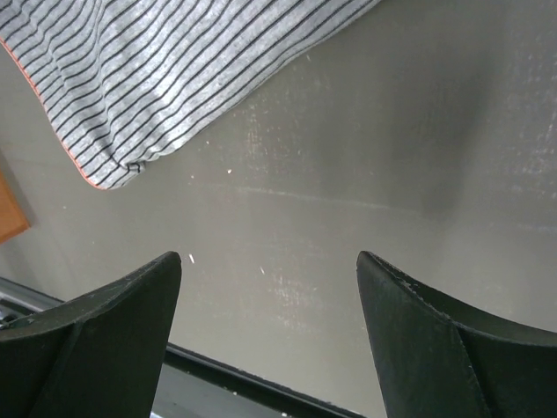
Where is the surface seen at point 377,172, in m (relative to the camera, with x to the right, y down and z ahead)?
(0.047, -0.018, 0.165)

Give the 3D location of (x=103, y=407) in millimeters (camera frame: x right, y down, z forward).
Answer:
(-42, 47, 81)

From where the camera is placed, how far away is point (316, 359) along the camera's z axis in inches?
9.93

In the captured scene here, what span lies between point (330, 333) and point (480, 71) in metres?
0.17

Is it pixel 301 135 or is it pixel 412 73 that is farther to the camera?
pixel 301 135

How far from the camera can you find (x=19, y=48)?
22.0cm

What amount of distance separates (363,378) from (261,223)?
0.13 m

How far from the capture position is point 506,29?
12.0 centimetres

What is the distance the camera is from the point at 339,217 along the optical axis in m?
0.19

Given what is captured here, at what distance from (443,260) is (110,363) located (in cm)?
15.1

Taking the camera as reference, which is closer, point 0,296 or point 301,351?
point 301,351

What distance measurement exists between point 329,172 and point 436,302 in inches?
3.82

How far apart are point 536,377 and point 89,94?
0.23 meters

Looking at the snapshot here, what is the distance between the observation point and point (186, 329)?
31.5 cm

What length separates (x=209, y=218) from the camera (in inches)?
9.11

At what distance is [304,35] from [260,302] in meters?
0.18

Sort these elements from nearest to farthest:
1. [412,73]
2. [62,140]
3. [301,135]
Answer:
[412,73]
[301,135]
[62,140]

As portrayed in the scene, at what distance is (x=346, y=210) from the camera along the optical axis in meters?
0.18

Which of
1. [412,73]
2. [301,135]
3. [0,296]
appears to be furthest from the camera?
[0,296]

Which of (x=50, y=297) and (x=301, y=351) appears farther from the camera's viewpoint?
(x=50, y=297)

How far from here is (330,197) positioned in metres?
0.18

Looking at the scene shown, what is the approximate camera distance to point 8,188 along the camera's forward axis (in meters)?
0.34

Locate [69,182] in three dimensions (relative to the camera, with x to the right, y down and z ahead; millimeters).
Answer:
(-176, -22, 287)
